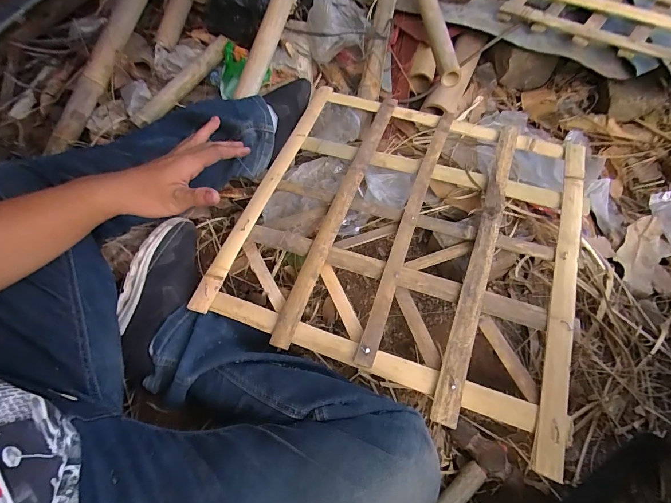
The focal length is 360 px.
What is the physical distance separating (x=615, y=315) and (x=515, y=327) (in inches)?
6.13

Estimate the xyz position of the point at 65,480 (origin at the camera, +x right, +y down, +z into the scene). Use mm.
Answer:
(-215, 183, 287)

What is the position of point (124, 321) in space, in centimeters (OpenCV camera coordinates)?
(-30.8, 10.2, 52.6)

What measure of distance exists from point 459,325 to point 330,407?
207mm

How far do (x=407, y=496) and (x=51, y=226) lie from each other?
16.55 inches

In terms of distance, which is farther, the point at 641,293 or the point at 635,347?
the point at 641,293

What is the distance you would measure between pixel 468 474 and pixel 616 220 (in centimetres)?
54.8

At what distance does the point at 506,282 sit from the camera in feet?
1.979

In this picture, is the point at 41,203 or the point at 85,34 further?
the point at 85,34

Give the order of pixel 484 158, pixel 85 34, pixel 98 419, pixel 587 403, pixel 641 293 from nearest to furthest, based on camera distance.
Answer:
pixel 98 419 < pixel 587 403 < pixel 641 293 < pixel 484 158 < pixel 85 34

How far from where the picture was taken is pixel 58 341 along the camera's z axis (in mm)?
431

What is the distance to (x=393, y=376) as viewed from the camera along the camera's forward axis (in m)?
0.461

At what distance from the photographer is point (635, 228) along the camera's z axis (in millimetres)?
638

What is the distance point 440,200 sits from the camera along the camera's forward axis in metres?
0.653

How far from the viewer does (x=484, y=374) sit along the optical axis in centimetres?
51.2

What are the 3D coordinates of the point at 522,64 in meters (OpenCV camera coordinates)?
(0.436, -0.435, 0.834)

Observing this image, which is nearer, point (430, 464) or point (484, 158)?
point (430, 464)

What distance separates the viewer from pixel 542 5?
861 mm

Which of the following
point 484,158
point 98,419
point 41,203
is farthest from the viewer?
point 484,158

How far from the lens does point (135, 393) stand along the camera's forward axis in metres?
0.518

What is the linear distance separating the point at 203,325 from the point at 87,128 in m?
0.544

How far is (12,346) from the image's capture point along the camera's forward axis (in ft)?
1.357

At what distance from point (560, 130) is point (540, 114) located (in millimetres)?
86
